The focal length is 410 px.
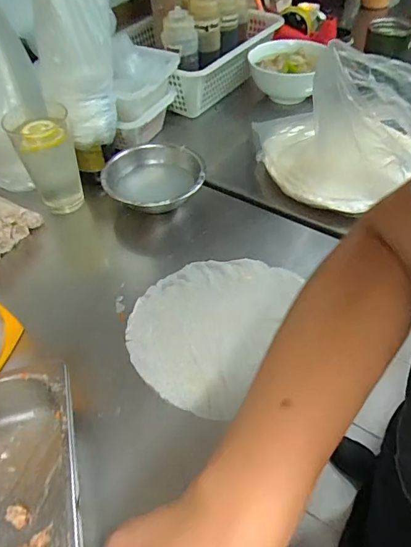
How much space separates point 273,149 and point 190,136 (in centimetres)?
22.8

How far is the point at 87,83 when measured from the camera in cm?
57.2

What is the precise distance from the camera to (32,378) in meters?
0.39

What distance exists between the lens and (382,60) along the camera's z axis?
0.54m

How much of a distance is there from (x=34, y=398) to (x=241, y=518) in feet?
0.93

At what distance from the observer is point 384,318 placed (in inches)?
10.25

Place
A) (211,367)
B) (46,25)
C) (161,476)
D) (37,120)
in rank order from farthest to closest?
(37,120) → (46,25) → (211,367) → (161,476)

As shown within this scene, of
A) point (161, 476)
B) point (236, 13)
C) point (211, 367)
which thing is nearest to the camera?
point (161, 476)

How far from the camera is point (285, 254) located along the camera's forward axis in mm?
572

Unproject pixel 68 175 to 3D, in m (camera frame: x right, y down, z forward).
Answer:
(-0.205, -0.147, 0.614)

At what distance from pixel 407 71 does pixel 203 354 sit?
461mm

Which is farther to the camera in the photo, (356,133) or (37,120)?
(37,120)

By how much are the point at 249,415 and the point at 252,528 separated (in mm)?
57

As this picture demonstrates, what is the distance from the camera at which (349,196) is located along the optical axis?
59.2cm

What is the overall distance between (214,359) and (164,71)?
0.52 m

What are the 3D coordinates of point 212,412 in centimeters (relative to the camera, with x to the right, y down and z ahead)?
(0.8, 14.6, 42.6)

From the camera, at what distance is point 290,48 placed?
0.85 meters

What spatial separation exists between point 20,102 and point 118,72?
0.581 feet

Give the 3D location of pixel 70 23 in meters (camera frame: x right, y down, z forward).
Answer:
(-0.169, -0.312, 0.521)

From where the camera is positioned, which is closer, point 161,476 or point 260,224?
point 161,476

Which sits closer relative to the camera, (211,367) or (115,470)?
(115,470)

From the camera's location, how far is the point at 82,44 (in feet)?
1.78

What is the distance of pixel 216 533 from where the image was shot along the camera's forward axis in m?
0.20
